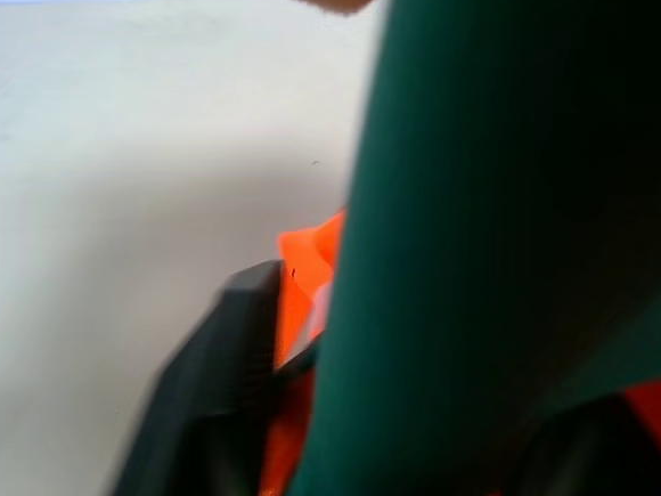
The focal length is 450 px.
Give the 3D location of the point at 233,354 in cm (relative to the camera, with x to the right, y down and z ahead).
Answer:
(-1.4, 1.6, 6.6)

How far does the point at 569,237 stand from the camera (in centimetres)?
4.4

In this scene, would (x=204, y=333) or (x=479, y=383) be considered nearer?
(x=479, y=383)

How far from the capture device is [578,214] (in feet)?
0.14

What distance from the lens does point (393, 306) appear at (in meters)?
0.05

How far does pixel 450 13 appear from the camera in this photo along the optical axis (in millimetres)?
78

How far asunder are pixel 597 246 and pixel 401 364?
0.076ft

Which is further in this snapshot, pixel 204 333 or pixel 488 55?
pixel 204 333

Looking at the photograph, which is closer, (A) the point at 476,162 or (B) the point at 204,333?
(A) the point at 476,162

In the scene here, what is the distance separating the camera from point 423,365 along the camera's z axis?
0.05 m

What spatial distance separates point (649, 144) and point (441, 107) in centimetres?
2.7

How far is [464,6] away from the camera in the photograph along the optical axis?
0.244 feet

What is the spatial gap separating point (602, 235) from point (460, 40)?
0.182 ft

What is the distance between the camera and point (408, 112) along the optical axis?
0.05 m

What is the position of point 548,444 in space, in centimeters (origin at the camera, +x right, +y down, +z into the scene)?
(3.2, 2.9, 6.5)

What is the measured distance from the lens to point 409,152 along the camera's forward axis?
0.156ft

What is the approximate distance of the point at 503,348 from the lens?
5.2 cm

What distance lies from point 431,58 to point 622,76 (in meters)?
0.05

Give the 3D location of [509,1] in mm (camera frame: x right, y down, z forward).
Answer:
(17, -23, 41)
